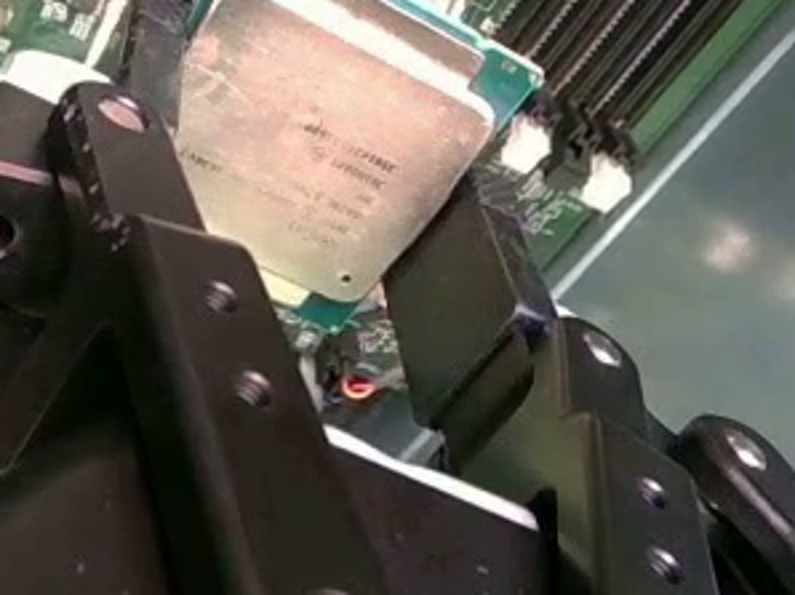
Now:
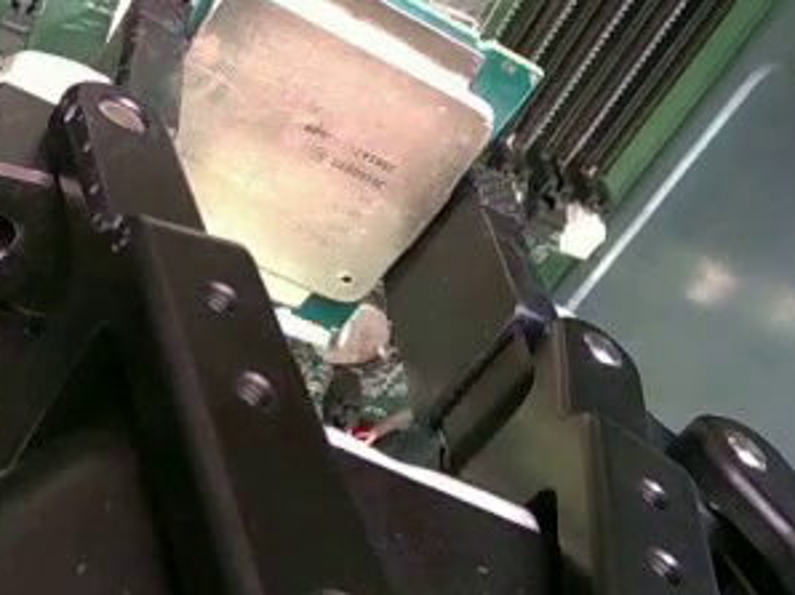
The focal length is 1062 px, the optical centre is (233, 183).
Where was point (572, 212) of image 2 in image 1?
[596, 163]
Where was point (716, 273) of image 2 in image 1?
[737, 235]
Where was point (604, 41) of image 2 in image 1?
out of view
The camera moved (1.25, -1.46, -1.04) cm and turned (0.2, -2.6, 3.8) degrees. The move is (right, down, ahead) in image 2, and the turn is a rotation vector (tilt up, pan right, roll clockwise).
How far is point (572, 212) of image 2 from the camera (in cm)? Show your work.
In image 1: (596, 163)
Lens distortion: small
With the camera's turn undone = (596, 163) rotated by (-0.2, 2.6, -3.8) degrees = (649, 140)
Parallax in x = 649 - 572 = 77 px
Pixels from centre = 649 - 233 = 416 px
Depth = (focal length * move right - pixels from centre * move ahead) / parallax = (1062 * 1.25 - 416 * (-1.04)) / 77 = (1327.5 - (-432.64)) / 77 = 1760.14 / 77 = 22.9 cm
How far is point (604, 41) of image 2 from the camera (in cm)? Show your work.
In image 1: out of view, so can't triangulate
Depth: about 21.4 cm
